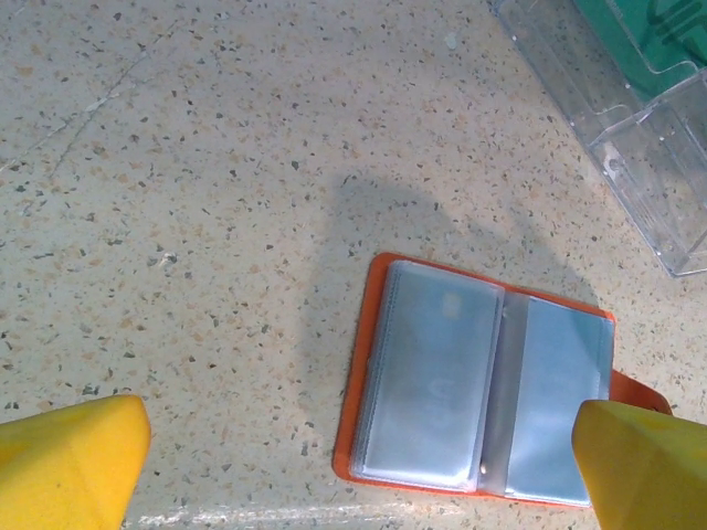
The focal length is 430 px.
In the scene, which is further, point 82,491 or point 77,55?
point 77,55

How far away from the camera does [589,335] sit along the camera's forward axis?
0.739ft

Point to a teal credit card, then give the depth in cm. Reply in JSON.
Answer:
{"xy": [641, 22], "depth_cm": 23.3}

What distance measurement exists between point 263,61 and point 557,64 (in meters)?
0.177

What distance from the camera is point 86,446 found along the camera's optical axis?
74mm

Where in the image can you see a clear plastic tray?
[652,188]

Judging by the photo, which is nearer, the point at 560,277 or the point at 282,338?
the point at 282,338

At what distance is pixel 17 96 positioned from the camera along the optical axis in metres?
0.164

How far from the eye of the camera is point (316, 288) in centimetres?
19.2

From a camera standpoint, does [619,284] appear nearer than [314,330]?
No

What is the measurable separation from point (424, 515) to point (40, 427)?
0.171m

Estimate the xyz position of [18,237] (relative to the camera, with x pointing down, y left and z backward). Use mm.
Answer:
(-10, 125, -158)

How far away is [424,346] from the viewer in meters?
0.193

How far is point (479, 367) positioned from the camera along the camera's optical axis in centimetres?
20.0

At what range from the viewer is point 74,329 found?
0.160 metres

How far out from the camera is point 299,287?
7.47 inches

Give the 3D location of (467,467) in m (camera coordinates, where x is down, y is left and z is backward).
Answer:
(0.091, -0.051, -0.191)

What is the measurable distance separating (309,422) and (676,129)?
0.267m

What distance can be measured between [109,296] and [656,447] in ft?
0.570
